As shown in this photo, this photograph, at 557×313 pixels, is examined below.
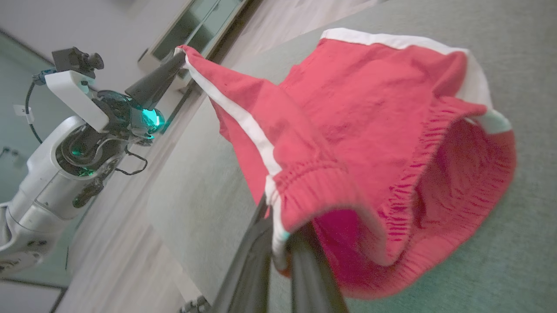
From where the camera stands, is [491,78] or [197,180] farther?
[197,180]

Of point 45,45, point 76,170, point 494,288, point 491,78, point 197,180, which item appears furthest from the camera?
point 45,45

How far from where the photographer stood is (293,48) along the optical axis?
0.42m

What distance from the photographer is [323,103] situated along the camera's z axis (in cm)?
24.1

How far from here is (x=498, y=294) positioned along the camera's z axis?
0.11 m

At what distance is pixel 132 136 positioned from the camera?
26.3 cm

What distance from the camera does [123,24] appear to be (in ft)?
5.62

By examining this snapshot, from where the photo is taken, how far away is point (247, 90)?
0.19m

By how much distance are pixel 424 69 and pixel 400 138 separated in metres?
0.07

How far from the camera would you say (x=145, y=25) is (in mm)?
1803

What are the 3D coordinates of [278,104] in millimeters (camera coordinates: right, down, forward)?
(0, -50, 156)

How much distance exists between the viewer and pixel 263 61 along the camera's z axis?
0.49 m

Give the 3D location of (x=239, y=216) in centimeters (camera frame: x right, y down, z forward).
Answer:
(-5.1, 5.5, 27.8)

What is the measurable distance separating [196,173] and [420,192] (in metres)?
0.38

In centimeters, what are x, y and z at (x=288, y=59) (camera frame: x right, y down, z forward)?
(1.8, -21.8, 40.5)

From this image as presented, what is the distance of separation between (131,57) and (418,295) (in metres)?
2.43

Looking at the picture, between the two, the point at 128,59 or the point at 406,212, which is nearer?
the point at 406,212

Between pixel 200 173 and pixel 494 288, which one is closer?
pixel 494 288

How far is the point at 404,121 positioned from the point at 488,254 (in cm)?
10.4

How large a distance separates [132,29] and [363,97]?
92.30 inches

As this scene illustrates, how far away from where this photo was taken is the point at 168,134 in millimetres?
2060

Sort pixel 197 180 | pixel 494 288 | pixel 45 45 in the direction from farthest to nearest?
pixel 45 45
pixel 197 180
pixel 494 288

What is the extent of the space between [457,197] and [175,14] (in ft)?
8.29
